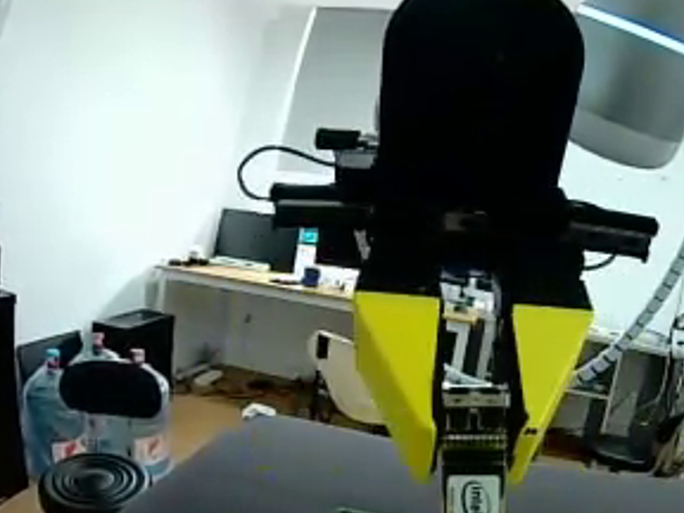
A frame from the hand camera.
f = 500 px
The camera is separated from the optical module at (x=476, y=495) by 0.3 feet.
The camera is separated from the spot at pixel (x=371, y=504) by 1.5 feet.
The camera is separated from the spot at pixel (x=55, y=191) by 6.7 feet.
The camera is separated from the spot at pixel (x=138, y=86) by 8.0 feet.
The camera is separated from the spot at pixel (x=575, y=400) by 8.5 feet.
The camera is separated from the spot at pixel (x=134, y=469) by 3.8 feet.
